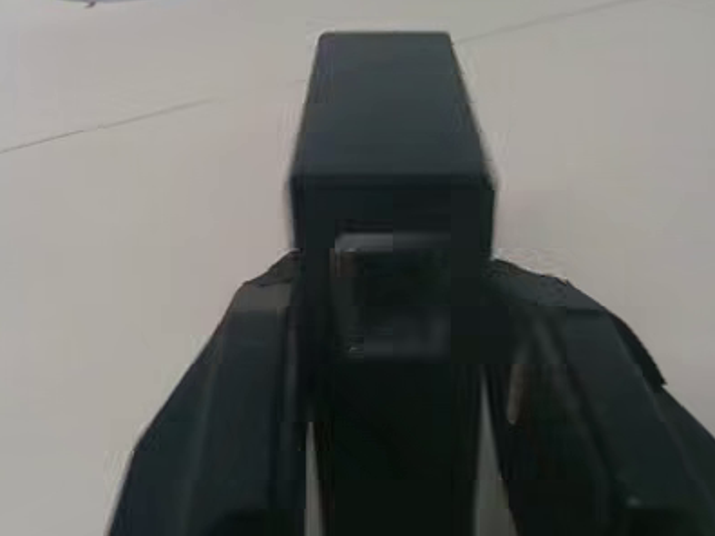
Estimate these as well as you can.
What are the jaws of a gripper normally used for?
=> They are normally used for grasping and holding objects.
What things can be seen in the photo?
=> There is a dark block-shaped object in the middle, dark angled parts on either side of it, and a pale surface with a thin line across it.
Estimate how far the small black box at column 386, row 136 lies from the point at column 377, row 486 in the physical scene.
=> 4.3 centimeters.
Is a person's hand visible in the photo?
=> No, there is no person's hand in view.
Which lies at the greater depth: the point at column 377, row 486 or the point at column 699, row 444?
=> The point at column 377, row 486.
